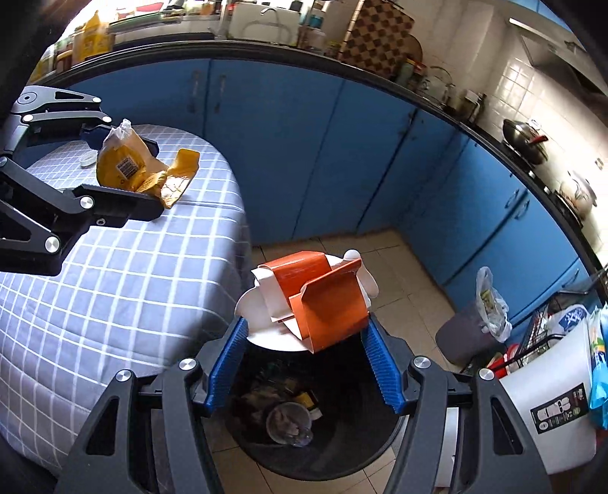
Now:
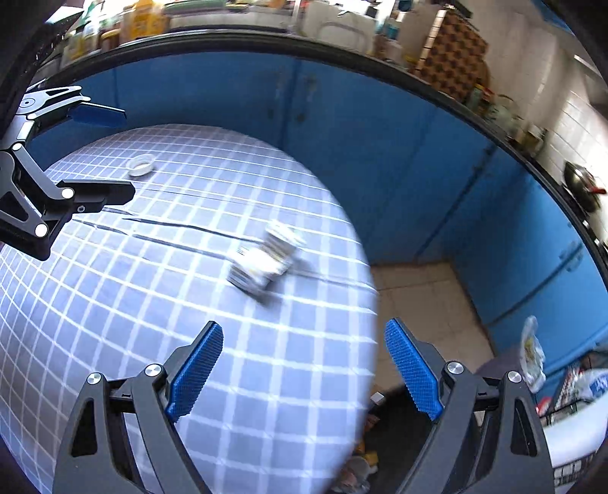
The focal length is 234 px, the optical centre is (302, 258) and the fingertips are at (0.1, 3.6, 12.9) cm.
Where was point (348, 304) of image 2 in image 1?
[213, 216]
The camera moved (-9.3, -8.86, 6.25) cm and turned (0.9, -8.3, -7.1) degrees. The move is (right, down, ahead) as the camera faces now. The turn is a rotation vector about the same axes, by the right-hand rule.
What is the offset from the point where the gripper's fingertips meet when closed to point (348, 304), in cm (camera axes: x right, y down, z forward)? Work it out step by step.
Match in image 1: (213, 216)
Lens distortion: too large to triangulate
Depth by eye ≈ 18.6 cm
Right of the camera ≈ 3.7 cm
Down from the camera ≈ 3.8 cm
Offset = (right, down, depth) − fingertips = (3.7, 3.8, 18.6) − (0.1, 3.6, 12.9) = (3.6, 0.2, 5.7) cm
Between the fingers? no
